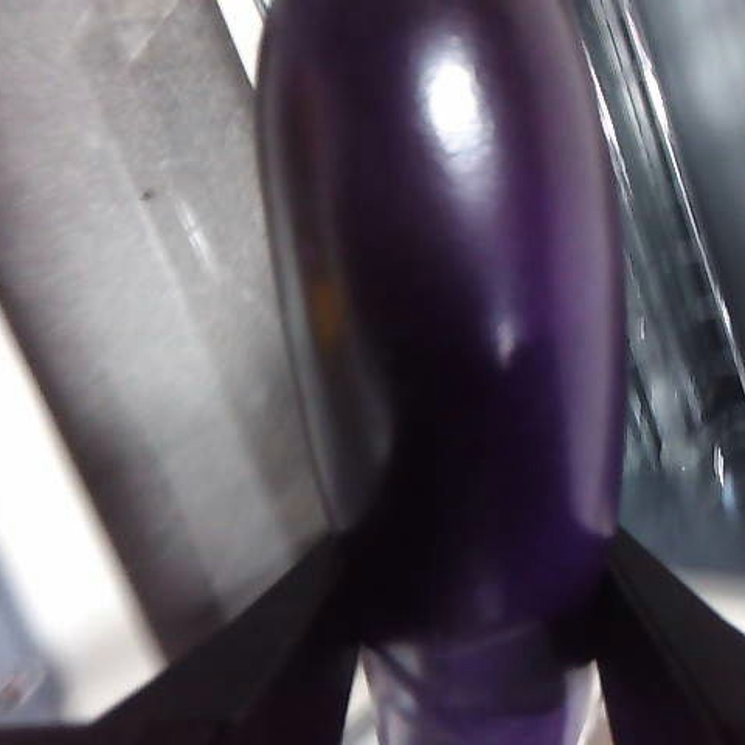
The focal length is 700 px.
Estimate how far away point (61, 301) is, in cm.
20.4
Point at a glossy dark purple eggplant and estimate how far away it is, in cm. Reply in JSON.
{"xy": [438, 185], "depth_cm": 7.4}
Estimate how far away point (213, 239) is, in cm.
23.7
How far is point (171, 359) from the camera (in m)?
0.222
